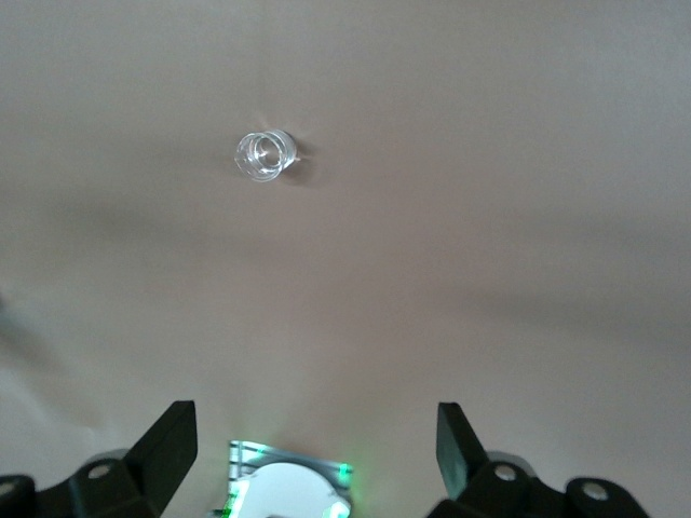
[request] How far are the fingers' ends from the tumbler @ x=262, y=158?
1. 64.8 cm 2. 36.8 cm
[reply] 2
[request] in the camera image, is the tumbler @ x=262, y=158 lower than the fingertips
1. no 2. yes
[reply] 1
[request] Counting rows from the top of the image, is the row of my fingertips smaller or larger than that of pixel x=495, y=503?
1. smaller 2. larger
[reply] 1
